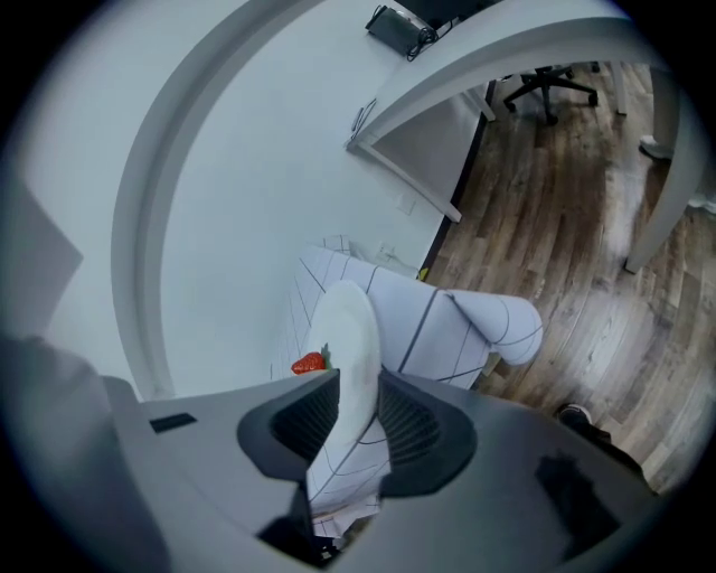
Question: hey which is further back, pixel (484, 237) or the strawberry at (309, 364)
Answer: Pixel (484, 237), I'd say.

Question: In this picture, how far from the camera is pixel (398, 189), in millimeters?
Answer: Somewhere near 727 mm.

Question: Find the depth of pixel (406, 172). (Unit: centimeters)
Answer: I'd say 67.0 cm.

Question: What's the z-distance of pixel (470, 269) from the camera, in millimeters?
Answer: Somewhere near 753 mm.

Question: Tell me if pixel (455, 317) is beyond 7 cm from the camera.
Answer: Yes.

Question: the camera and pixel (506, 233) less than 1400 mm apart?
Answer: Yes.

